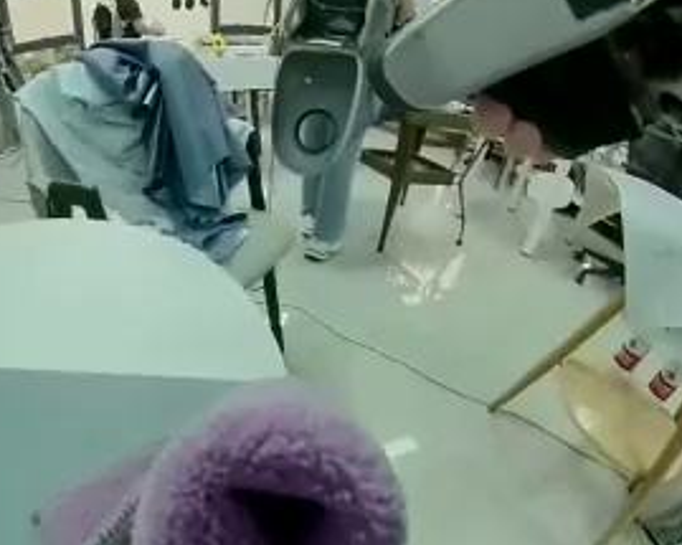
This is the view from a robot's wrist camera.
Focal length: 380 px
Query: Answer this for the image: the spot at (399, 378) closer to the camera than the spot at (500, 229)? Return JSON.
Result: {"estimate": true}
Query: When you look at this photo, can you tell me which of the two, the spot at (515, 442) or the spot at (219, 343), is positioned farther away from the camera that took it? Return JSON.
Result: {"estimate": "spot at (515, 442)"}
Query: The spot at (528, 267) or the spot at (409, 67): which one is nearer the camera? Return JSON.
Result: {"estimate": "spot at (409, 67)"}
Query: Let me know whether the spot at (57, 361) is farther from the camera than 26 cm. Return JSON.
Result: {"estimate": false}
